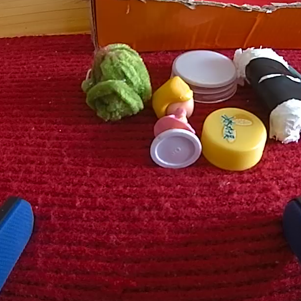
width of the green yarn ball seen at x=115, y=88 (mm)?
It measures about 33 mm.
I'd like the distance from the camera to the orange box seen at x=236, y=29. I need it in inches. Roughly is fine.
It's about 7 in away.
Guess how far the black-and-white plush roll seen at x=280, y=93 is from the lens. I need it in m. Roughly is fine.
0.14 m, roughly.
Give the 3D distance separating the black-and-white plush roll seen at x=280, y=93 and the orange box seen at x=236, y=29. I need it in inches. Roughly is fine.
Just about 3 in.
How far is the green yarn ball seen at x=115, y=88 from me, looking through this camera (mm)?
It's 137 mm away.
